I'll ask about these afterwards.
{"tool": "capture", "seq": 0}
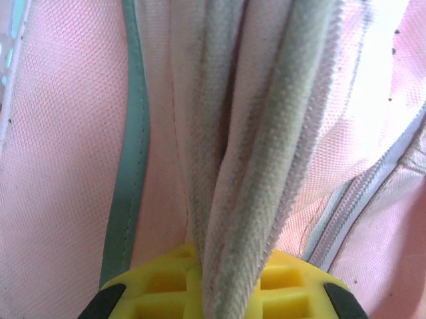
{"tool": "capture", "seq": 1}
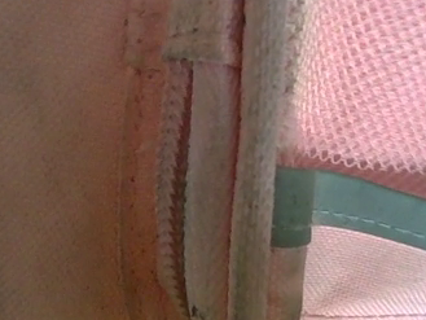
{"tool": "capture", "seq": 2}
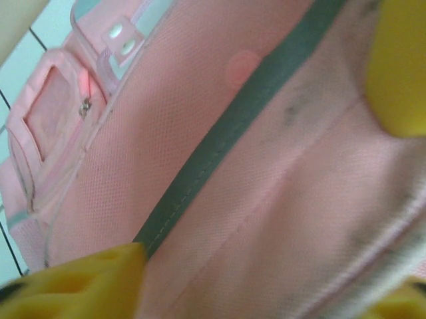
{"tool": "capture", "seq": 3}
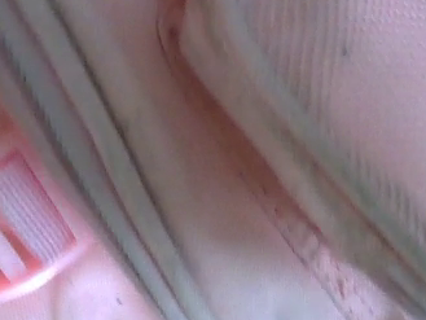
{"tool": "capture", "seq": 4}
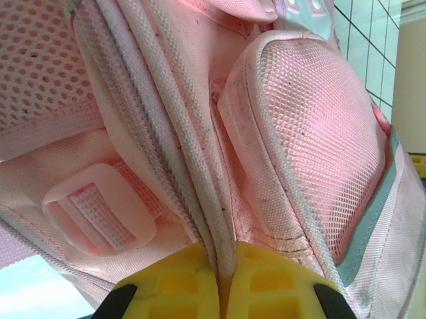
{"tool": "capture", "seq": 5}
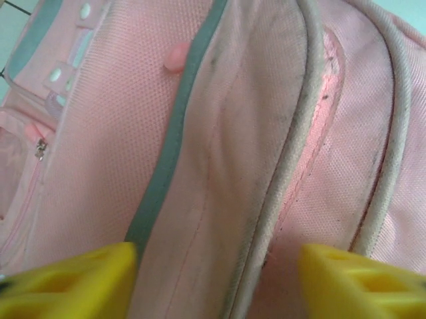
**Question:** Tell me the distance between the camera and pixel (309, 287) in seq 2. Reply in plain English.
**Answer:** The scene depth at pixel (309, 287) in seq 2 is 7.5 cm.

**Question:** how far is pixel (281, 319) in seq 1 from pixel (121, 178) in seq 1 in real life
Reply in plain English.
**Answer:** distance from pixel (121, 178) in seq 1 to pixel (281, 319) in seq 1 is roughly 3.6 cm

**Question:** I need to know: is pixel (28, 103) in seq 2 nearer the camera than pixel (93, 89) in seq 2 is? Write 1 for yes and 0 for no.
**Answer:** 0

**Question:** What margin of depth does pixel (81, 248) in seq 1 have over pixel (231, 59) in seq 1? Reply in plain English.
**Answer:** The depth of pixel (81, 248) in seq 1 exceeds that of pixel (231, 59) in seq 1 by 2.3 cm.

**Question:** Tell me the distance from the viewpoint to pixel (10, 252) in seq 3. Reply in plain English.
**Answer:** The depth of pixel (10, 252) in seq 3 is 10.6 cm.

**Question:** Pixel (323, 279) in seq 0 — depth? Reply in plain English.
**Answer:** The range from the camera to pixel (323, 279) in seq 0 is 6.6 cm.

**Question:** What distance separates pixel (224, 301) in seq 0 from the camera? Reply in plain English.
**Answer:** Seen from the camera, pixel (224, 301) in seq 0 lies at a depth of 5.7 cm.

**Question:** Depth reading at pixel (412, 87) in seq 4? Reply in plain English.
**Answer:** Measured from the camera, pixel (412, 87) in seq 4 is 70.3 cm away.

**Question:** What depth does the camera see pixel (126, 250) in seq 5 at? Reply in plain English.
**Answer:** Seen from the camera, pixel (126, 250) in seq 5 lies at a depth of 8.5 cm.

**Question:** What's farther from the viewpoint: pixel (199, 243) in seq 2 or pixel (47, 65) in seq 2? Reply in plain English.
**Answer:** Checking pixel (199, 243) in seq 2 against pixel (47, 65) in seq 2, the farther from the camera turns out to be pixel (47, 65) in seq 2.

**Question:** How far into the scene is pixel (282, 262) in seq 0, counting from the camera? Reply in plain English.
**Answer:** The z-distance from the camera to pixel (282, 262) in seq 0 is 7.0 cm.

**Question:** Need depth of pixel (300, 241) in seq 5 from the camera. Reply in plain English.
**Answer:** Measured from the camera, pixel (300, 241) in seq 5 is 9.6 cm away.

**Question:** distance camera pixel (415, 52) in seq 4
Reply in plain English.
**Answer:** Along the camera's viewing axis, pixel (415, 52) in seq 4 is 70.6 cm out.

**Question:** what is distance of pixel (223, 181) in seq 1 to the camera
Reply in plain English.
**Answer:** The scene depth at pixel (223, 181) in seq 1 is 7.0 cm.

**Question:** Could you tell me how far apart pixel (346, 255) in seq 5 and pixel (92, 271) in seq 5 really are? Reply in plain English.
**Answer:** The segment joining pixel (346, 255) in seq 5 and pixel (92, 271) in seq 5 has a length of 7.4 cm.

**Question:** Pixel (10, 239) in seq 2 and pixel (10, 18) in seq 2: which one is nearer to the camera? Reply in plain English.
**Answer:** Comparing pixel (10, 239) in seq 2 and pixel (10, 18) in seq 2, the smaller distance from the camera belongs to pixel (10, 239) in seq 2.

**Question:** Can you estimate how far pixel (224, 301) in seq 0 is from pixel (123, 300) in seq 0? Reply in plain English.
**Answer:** From pixel (123, 300) in seq 0 to pixel (224, 301) in seq 0 it is 2.2 cm.

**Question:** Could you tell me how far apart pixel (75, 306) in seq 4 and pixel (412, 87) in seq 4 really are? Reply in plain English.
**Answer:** In the real scene, pixel (75, 306) in seq 4 and pixel (412, 87) in seq 4 are separated by 87.6 cm, point to point.

